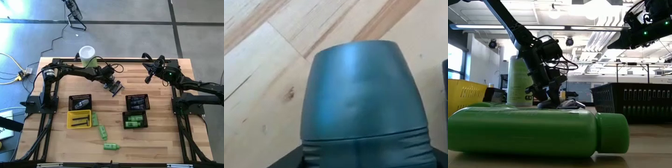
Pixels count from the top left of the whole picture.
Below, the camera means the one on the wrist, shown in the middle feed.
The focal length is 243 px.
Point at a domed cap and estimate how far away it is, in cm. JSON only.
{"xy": [363, 93], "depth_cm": 7.7}
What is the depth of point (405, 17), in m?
0.120
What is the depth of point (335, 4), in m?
0.116
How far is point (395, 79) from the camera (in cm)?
7.9
